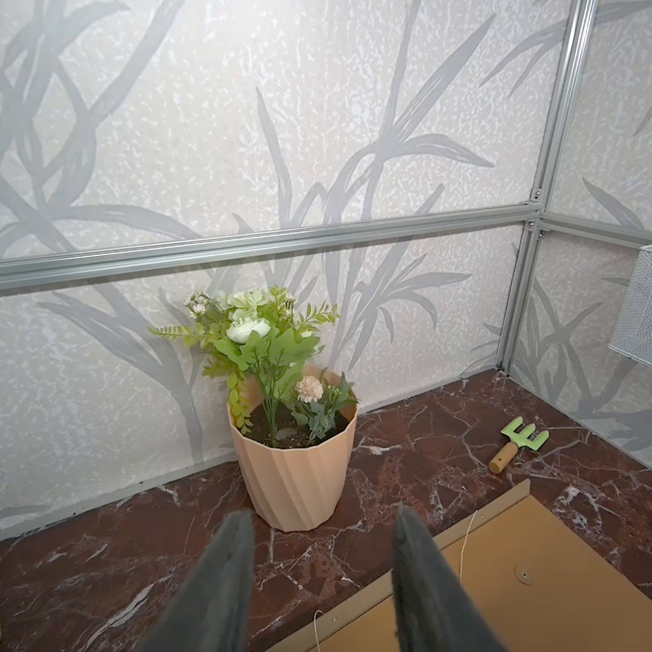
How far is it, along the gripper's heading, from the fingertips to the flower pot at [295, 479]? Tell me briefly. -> Looks like 29.9 cm.
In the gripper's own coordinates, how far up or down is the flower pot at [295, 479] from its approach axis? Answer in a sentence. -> Shift 32.8 cm down.
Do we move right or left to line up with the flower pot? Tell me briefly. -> From what I can see, left.
